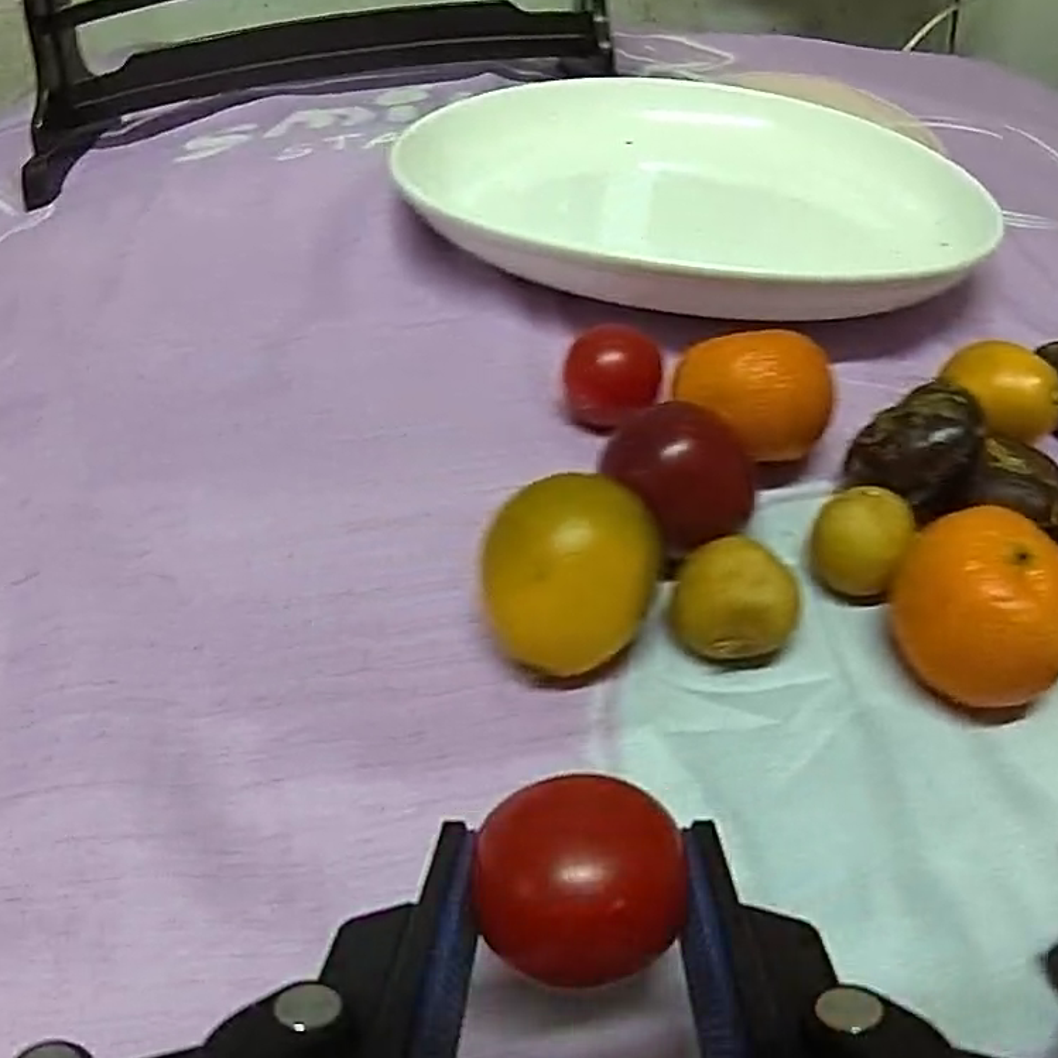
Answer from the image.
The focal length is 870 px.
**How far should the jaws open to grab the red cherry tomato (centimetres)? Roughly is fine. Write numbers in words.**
three centimetres

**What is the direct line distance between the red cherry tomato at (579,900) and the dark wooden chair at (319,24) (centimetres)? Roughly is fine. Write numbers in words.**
fifty-four centimetres

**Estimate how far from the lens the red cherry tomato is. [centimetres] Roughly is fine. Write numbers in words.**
ten centimetres

